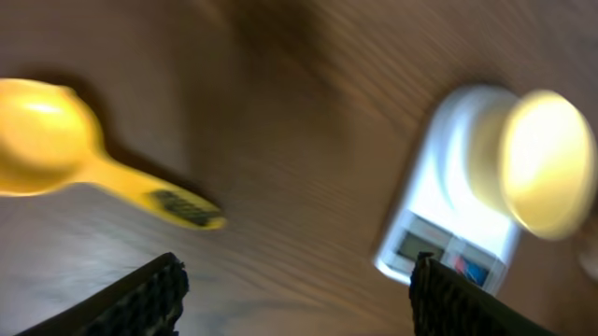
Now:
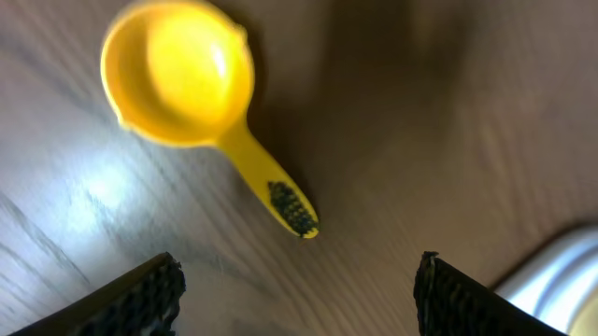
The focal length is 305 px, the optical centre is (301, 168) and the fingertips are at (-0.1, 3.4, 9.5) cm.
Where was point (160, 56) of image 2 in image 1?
[9, 132]
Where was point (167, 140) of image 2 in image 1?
[32, 191]
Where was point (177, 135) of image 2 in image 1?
[44, 187]
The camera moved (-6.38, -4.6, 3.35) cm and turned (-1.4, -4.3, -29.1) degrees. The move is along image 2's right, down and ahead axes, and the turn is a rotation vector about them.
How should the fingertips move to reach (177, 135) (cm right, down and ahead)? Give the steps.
Match in image 1: (44, 187)
Lens distortion: small
With the camera's turn undone = (44, 187) rotated by (1.4, 4.3, 29.1) degrees = (103, 64)
Shift in x = 103 − 177 = -74 px
Pixels from centre = 103 − 301 = -198 px
Depth = (focal length × move right − pixels from centre × move ahead) / shift = (305 × (-6.38) − (-198) × 3.35) / (-74) = (-1945.9 − (-663.3)) / (-74) = -1282.6 / (-74) = 17.3 cm
Right of the camera = (x − centre x) × depth / focal length = (177 − 301) × 17.3 / 305 = -7.0 cm
Down from the camera = (y − centre y) × depth / focal length = (135 − 168) × 17.3 / 305 = -1.9 cm
Offset = (right, down, depth) − fingertips = (-7.0, -1.9, 17.3) − (-0.1, 3.4, 9.5) = (-6.9, -5.3, 7.8) cm
If I closed now, would that point be between the fingertips? no
